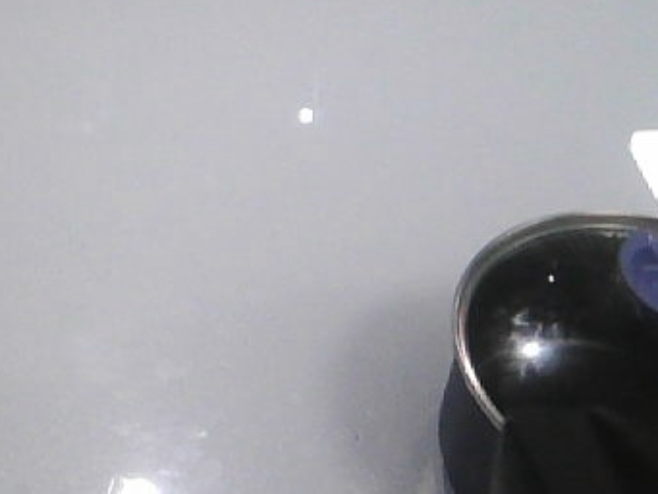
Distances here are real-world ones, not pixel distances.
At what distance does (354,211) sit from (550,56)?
0.778 feet

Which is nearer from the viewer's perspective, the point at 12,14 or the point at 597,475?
the point at 597,475

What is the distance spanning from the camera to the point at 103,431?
47.0cm

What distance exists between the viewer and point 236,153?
2.075 feet

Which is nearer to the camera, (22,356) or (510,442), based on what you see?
(510,442)

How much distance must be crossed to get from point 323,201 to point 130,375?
178 mm

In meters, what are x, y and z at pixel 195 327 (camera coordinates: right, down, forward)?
(-0.074, 0.045, 0.522)

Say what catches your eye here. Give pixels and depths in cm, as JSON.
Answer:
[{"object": "pot", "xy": [657, 402], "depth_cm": 39.1}]

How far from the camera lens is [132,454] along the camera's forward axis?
1.513ft

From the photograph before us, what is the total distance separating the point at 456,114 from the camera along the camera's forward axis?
67.7 cm

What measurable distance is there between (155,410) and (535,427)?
0.400 meters

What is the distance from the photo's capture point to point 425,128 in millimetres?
664

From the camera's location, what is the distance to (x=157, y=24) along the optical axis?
2.429 ft

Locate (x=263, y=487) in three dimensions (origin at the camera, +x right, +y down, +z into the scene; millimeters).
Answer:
(-32, 115, 455)

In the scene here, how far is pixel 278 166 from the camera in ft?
2.048

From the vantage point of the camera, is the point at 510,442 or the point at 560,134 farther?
the point at 560,134

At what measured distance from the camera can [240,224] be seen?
583mm

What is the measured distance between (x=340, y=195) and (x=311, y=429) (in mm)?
180
